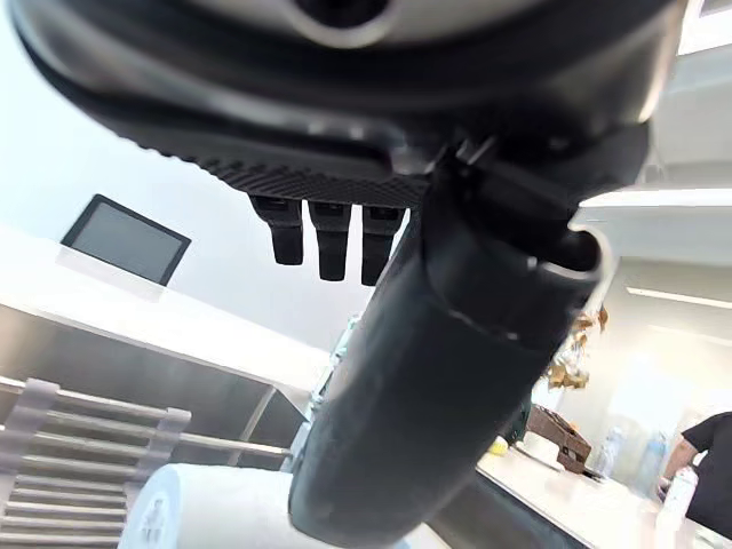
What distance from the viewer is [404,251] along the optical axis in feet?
0.21

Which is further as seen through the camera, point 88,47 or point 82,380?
point 82,380

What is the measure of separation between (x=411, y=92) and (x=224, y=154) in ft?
0.12

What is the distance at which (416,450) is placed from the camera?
70 mm

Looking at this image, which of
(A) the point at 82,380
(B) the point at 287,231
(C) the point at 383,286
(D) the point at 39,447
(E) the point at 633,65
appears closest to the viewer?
(E) the point at 633,65

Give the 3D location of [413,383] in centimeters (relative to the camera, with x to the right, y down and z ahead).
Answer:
(0.6, 1.7, 6.2)

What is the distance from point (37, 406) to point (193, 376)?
179 mm

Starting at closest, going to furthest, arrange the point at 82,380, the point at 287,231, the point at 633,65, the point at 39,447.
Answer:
the point at 633,65, the point at 287,231, the point at 39,447, the point at 82,380

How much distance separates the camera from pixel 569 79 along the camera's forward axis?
0.05 meters

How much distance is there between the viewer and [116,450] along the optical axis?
268 millimetres

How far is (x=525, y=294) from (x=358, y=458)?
54mm

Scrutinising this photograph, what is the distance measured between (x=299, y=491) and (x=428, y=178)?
0.301ft

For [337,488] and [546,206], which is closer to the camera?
[546,206]

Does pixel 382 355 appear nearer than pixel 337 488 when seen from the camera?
Yes

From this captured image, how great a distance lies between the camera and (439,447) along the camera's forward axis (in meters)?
0.07

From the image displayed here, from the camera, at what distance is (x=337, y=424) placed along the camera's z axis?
81mm

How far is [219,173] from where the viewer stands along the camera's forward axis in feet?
0.25

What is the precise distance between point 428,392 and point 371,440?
0.02 m

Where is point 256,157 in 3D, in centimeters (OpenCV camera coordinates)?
(-2.3, -2.4, 6.4)

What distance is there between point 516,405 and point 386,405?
0.079 ft

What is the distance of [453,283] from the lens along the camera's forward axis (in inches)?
2.14

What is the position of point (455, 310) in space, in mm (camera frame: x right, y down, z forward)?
(12, 4, 56)

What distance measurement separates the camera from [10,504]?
221 millimetres
